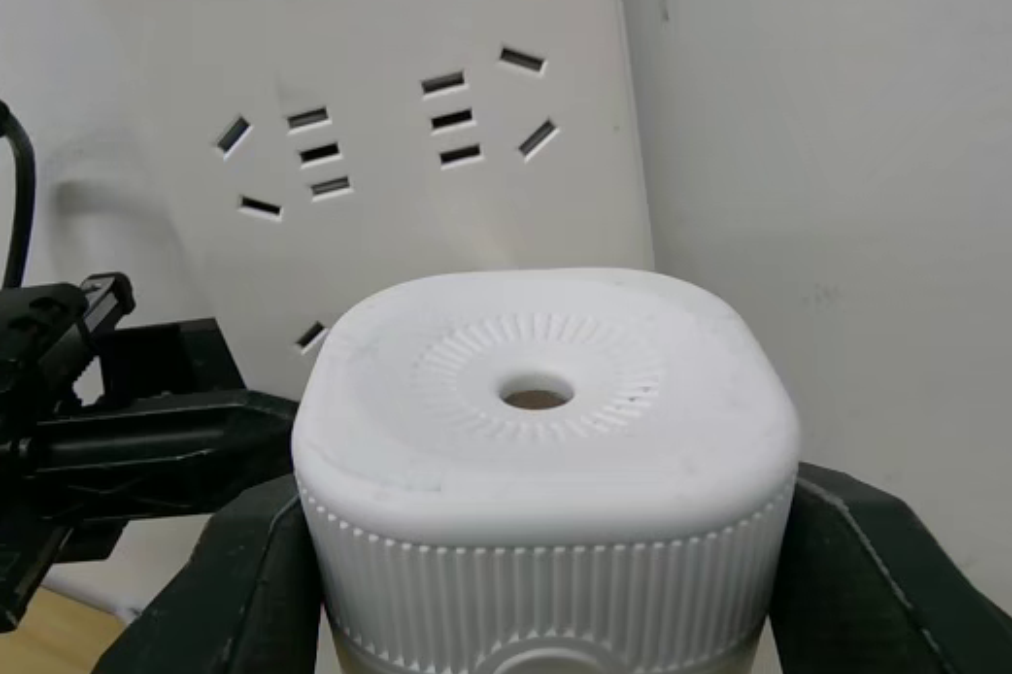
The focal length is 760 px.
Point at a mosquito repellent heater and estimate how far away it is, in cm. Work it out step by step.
Pixel: (546, 465)
Edges: (309, 521), (785, 521)
Size in the image = 785 - 309 = 476 px
Real size ~ 5.0 cm
Depth = focal length * real size / size in the image = 760 * 5.0 / 476 = 8.0 cm
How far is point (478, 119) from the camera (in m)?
0.125
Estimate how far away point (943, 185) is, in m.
0.152
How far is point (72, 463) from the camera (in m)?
0.150
